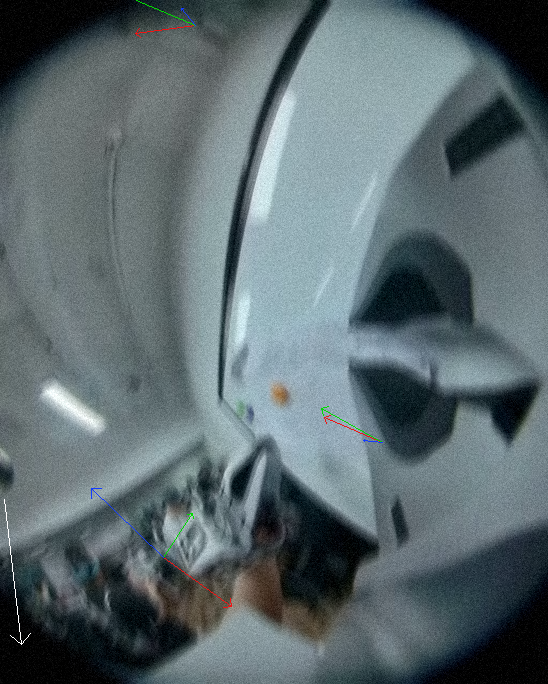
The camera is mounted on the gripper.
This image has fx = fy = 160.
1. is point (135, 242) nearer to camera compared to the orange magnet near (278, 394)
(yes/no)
no
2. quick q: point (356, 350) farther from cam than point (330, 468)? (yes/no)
no
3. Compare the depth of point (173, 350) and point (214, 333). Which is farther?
point (173, 350)
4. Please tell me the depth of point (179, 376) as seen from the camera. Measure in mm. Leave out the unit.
2730
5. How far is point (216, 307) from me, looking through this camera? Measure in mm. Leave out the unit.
1015
